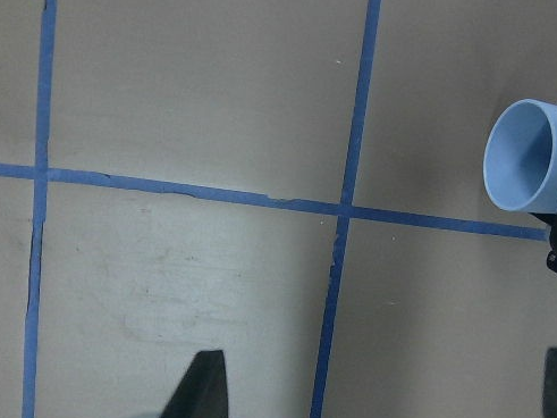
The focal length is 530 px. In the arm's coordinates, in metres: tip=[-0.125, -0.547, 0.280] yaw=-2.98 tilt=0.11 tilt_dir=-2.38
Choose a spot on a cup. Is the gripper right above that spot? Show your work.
Cup: pixel (537, 136)
Going straight down, the gripper lands at: (335, 231)
Offset right in the picture ≈ 0.138 m
Offset up in the picture ≈ 0.073 m
Picture right, in the arm's axes = (cos(yaw), sin(yaw)) = (cos(-2.98), sin(-2.98)) = (-0.987, -0.161)
Picture up, in the arm's axes = (-sin(yaw), cos(yaw)) = (0.161, -0.987)
Move = offset right × picture right + offset up × picture up = 0.138 × (-0.987, -0.161) + 0.073 × (0.161, -0.987) = (-0.124, -0.094) m
Goal = tip + move = (-0.125, -0.547) + (-0.124, -0.094) = (-0.249, -0.641) m
Length of the move = √((-0.124)² + (-0.094)²) = 0.156 m
Lined up (within 0.02 m)? 0.156 ≥ 0.02, so no
